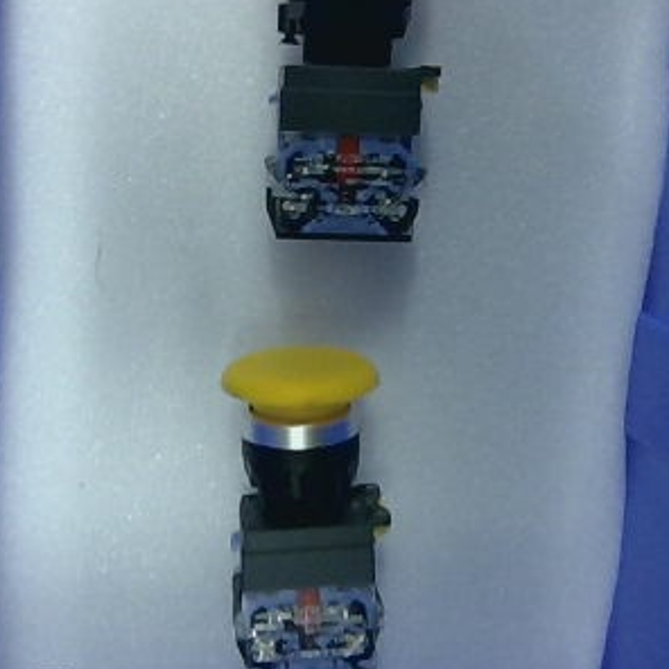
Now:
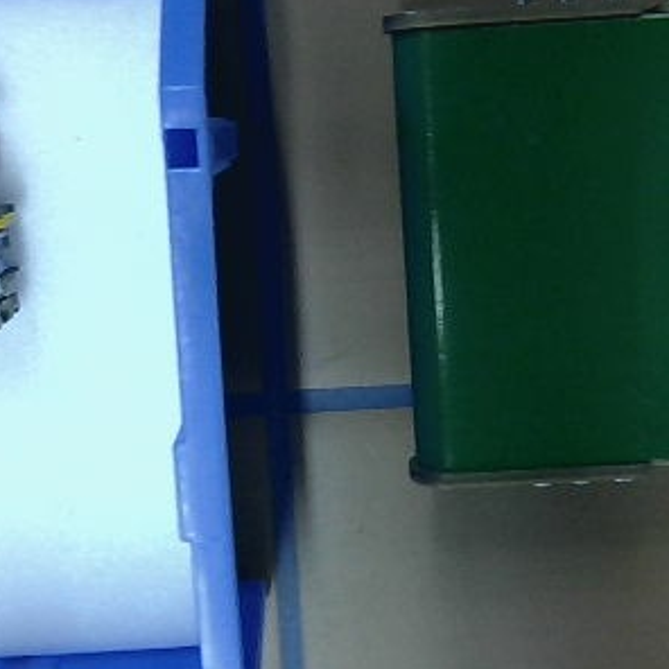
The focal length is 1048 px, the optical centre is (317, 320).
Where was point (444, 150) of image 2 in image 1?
out of view
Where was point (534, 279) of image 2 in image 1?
out of view
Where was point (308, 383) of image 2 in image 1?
out of view
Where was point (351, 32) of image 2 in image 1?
out of view
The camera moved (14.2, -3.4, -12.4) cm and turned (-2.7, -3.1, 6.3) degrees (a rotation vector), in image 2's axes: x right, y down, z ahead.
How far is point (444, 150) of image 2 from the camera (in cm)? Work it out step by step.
In image 1: out of view, so can't triangulate
Depth by eye ≈ 34.2 cm
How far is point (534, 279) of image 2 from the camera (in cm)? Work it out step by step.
In image 1: out of view, so can't triangulate
Depth by eye ≈ 35.1 cm
